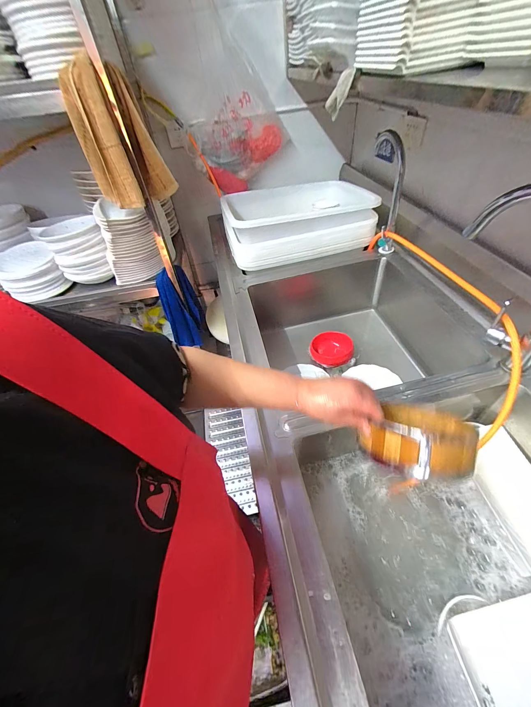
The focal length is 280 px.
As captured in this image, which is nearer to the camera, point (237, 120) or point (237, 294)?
point (237, 294)

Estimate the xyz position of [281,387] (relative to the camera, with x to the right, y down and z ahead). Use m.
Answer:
(0.024, 0.051, 0.407)

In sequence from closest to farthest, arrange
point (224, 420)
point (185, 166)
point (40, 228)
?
1. point (224, 420)
2. point (40, 228)
3. point (185, 166)

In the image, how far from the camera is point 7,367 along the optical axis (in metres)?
0.170

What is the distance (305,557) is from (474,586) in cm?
36.6

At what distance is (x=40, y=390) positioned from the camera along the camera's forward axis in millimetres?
179

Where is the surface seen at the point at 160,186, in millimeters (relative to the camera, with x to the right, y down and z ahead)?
(-330, -525, 865)

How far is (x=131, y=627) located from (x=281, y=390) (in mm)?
281

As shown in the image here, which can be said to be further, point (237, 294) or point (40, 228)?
point (40, 228)

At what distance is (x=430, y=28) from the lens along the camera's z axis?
1.489 ft

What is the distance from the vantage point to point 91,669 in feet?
0.506

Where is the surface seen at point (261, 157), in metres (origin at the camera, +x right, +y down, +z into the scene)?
(-0.017, -0.866, 1.219)

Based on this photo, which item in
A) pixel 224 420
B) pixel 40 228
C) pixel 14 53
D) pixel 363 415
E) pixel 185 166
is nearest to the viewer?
pixel 363 415

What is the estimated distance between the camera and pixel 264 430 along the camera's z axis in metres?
0.577

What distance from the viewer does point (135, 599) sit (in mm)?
186

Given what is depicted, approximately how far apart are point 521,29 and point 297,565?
871 mm

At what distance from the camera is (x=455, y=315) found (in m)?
0.748

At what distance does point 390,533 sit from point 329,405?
41.0 centimetres

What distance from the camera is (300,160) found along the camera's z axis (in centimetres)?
127.1

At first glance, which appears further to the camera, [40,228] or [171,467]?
[40,228]

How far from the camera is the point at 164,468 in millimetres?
242

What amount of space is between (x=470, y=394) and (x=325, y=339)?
19.16 inches

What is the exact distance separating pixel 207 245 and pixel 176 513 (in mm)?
1520
